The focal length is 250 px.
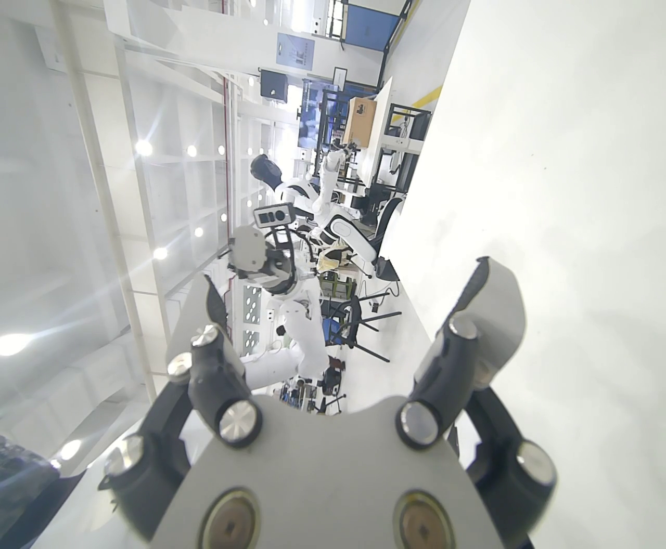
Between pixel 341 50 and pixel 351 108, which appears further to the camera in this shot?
pixel 341 50

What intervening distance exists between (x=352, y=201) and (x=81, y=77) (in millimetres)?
3043

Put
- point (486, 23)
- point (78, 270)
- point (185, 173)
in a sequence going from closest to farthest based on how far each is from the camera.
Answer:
1. point (486, 23)
2. point (78, 270)
3. point (185, 173)

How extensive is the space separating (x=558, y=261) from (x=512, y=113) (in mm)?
203

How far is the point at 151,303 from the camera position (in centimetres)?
336.7

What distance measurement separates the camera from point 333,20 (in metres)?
3.767

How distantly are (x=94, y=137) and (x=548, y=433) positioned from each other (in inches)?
153.91

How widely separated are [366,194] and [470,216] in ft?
7.921

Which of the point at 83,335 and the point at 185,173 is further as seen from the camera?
the point at 185,173

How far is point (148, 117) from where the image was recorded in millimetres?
3196

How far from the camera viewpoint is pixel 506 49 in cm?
31.9

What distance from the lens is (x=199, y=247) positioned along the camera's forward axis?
474.4 centimetres

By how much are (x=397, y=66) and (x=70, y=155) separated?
13.430 feet

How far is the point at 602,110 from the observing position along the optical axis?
0.190 m

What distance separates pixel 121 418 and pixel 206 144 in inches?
185.44

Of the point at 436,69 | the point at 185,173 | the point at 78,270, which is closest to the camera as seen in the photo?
the point at 436,69

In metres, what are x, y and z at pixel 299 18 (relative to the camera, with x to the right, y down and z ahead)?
(-0.646, -4.260, 4.076)

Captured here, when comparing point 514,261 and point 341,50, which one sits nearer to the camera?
point 514,261

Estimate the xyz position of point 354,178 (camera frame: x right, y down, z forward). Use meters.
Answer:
(0.170, -0.792, 2.228)

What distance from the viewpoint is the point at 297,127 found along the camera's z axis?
512.8 cm

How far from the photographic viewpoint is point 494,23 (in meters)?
0.354

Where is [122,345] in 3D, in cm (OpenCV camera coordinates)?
(-299.6, 115.9, 323.2)

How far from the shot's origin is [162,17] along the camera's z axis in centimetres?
275.2
